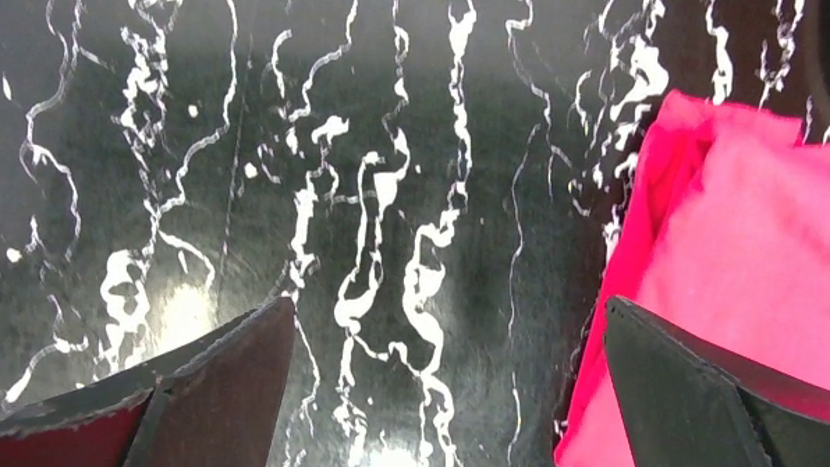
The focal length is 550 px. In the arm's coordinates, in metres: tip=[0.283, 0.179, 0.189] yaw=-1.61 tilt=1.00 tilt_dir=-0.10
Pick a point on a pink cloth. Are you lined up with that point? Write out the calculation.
Pink cloth: pixel (754, 244)
Where the gripper would land, going straight down: (421, 310)
Gap right in the picture ≈ 0.168 m
Gap up in the picture ≈ 0.032 m
Picture right, in the arm's axes = (cos(yaw), sin(yaw)) = (cos(-1.61), sin(-1.61)) = (-0.039, -0.999)
Picture up, in the arm's axes = (-sin(yaw), cos(yaw)) = (0.999, -0.039)
Move = gap right * picture right + gap up * picture up = 0.168 * (-0.039, -0.999) + 0.032 * (0.999, -0.039) = (0.025, -0.169) m
New position = tip + move = (0.283, 0.179) + (0.025, -0.169) = (0.308, 0.010) m
Distance to move = sqrt(0.025^2 + (-0.169)^2) = 0.171 m
Lined up (within 0.02 m)? 0.171 >= 0.02, so no
